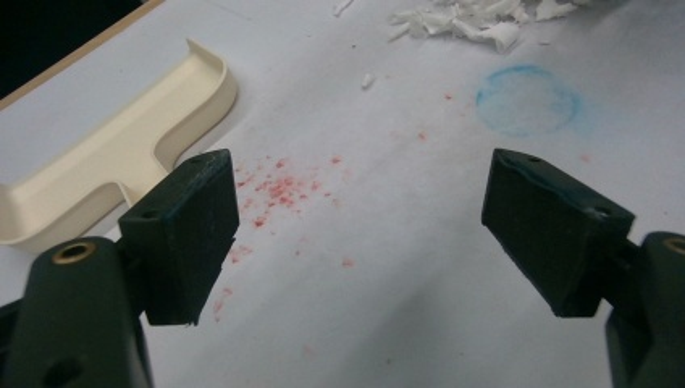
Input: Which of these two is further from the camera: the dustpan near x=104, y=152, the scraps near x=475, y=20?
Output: The dustpan is the farther one.
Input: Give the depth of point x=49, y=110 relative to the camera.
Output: Around 311 mm.
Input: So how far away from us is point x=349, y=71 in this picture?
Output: Roughly 219 mm from the viewpoint.
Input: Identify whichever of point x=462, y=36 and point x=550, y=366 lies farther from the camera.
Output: Point x=462, y=36 is farther.
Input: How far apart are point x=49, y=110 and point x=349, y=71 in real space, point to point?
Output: 282 mm
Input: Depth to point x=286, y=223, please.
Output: It's 169 mm away.
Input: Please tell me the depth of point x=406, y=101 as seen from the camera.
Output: Roughly 191 mm from the viewpoint.
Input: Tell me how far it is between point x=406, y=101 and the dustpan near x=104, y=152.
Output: That's roughly 213 mm.
